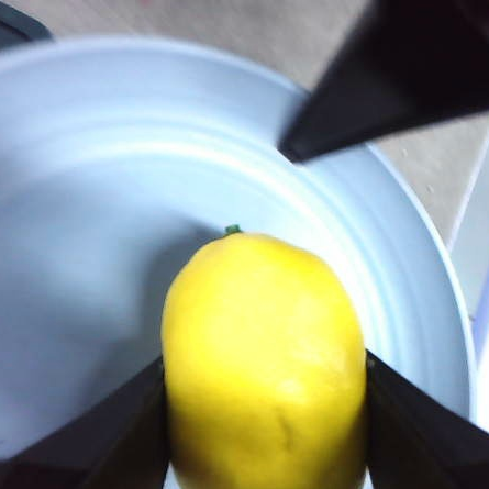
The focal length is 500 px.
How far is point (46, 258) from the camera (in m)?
0.18
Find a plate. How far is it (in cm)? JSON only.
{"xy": [76, 165], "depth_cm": 18.2}
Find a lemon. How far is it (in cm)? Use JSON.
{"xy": [264, 352], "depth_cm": 9.7}
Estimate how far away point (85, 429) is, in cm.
8.8
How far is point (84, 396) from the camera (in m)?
0.18
